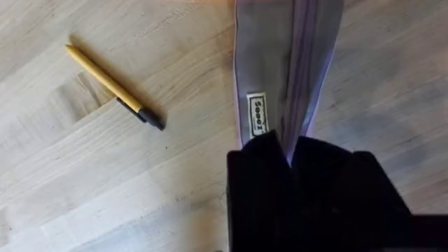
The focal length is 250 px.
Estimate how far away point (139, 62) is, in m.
0.29
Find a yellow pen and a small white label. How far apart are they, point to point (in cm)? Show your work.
Yellow pen: pixel (113, 87), depth ~ 28.7 cm
Small white label: pixel (258, 115), depth ~ 20.0 cm
Gap across the image ~ 15.5 cm
Depth gap = 28.7 - 20.0 = 8.7 cm
Total distance = sqrt(gap across the image**2 + depth gap**2) = sqrt(15.5**2 + 8.7**2) = 17.8 cm
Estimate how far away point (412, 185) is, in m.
0.25
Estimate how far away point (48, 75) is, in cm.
31.0
